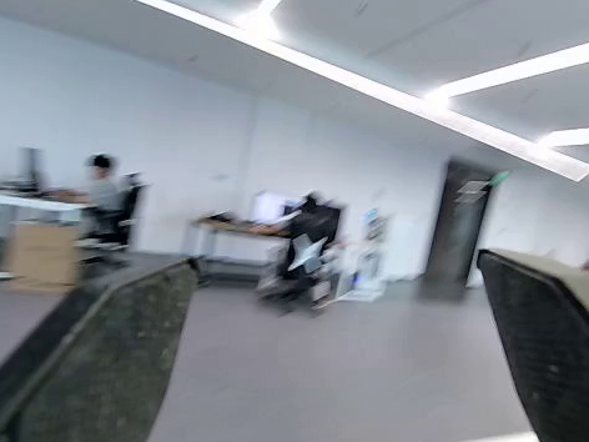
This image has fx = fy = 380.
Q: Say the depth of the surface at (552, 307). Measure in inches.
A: 2.5 inches
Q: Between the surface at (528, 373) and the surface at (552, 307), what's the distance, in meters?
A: 0.016 meters
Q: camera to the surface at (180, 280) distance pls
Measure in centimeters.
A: 8.7 centimeters
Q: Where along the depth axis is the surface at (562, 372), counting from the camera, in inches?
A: 2.4 inches
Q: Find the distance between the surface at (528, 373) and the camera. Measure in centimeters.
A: 7.0 centimeters
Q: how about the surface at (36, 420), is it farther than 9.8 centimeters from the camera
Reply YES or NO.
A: NO
